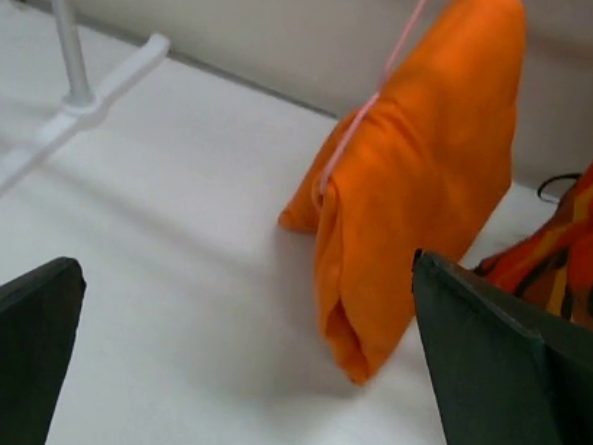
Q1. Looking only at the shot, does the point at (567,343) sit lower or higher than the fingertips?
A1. In the shot, the point at (567,343) appears lower than the fingertips.

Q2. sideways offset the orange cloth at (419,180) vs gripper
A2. I'd say 12.3cm to the right.

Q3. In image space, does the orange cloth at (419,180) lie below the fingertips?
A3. Nope.

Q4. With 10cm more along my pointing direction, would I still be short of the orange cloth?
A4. Yep.

